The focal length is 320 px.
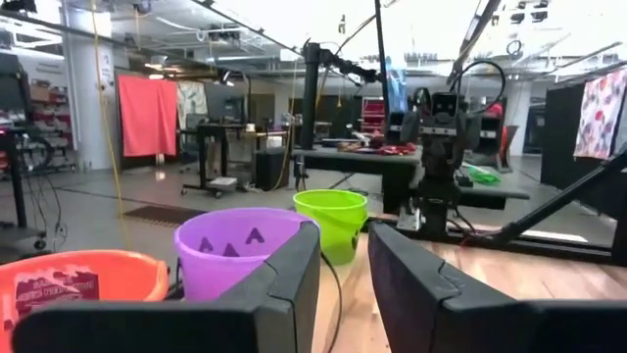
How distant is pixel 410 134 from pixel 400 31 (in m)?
5.310

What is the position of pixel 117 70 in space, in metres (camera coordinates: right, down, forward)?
(-3.564, -1.960, 5.621)

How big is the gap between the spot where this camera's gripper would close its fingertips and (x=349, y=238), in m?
0.487

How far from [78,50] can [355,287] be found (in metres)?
6.604

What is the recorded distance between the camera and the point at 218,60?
5991mm

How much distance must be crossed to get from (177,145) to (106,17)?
7.963 ft

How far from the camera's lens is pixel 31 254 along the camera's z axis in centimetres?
245.5

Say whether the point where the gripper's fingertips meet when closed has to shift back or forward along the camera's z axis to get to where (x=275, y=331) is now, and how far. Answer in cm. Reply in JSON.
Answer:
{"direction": "back", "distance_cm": 6.5}

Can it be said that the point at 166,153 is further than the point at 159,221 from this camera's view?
Yes

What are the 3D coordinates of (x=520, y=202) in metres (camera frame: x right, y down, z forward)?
(0.631, 0.070, 0.972)

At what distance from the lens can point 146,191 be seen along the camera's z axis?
179.30 inches

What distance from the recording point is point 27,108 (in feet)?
7.525

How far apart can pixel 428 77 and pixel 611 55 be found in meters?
2.850

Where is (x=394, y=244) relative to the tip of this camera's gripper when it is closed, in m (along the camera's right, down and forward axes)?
(0.011, -0.001, -0.023)

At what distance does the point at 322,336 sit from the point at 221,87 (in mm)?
5517

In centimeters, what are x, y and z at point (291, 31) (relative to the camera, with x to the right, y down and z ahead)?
(-43.1, -256.0, 547.7)

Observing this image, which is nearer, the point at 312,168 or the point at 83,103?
the point at 312,168

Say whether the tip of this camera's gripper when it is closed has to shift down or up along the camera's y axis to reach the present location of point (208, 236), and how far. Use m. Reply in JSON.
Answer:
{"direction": "down", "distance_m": 0.060}

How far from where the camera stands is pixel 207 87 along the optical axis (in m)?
5.392

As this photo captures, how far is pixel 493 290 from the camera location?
0.201ft

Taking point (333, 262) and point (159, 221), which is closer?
point (333, 262)

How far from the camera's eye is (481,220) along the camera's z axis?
0.908 meters

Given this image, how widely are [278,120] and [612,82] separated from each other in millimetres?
4368

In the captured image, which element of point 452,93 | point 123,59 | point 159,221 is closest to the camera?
point 452,93

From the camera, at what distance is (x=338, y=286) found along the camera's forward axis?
1.677 feet

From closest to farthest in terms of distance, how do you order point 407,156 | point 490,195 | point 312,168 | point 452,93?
point 452,93
point 490,195
point 407,156
point 312,168

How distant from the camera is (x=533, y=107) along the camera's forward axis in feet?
17.605
